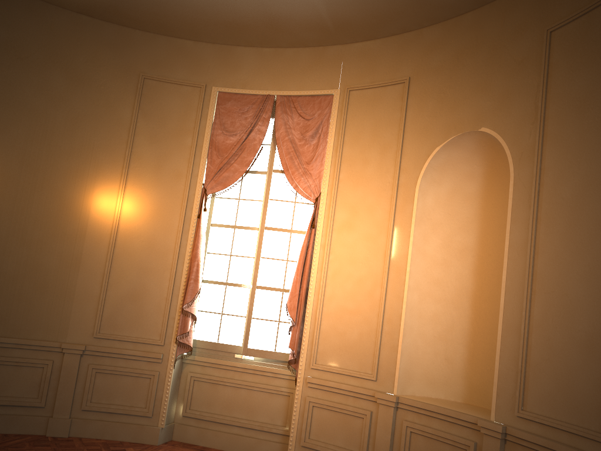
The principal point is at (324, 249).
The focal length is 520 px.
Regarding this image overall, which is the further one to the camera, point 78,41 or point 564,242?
point 78,41

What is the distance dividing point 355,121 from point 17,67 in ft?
11.1

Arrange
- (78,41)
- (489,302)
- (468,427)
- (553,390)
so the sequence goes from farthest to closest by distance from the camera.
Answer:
1. (78,41)
2. (489,302)
3. (468,427)
4. (553,390)

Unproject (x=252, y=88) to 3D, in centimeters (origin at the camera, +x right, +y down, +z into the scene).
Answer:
(-78, -174, 562)

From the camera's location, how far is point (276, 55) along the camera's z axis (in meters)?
5.62

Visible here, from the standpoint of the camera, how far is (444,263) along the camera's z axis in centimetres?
467

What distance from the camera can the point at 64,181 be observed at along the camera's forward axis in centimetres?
528

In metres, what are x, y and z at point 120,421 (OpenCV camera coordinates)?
(-2.04, 1.71, 5.20)

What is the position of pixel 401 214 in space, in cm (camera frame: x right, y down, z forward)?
(70, -31, 470)

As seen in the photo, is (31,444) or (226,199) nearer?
(31,444)

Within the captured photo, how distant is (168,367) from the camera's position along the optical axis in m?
5.28

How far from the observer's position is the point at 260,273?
5.39 metres

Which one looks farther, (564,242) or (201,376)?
(201,376)

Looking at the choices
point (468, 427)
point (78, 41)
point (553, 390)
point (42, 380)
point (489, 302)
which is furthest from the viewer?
point (78, 41)

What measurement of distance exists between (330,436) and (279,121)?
3178mm

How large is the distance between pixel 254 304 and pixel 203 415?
4.17ft

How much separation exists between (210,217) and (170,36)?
2025 mm

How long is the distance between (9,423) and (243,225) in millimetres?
2923

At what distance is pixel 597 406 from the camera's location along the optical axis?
300 cm

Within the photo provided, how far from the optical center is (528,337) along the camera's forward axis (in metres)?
3.56

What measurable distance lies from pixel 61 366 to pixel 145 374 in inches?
31.8

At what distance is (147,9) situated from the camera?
5197 millimetres

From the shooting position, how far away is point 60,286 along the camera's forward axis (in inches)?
205
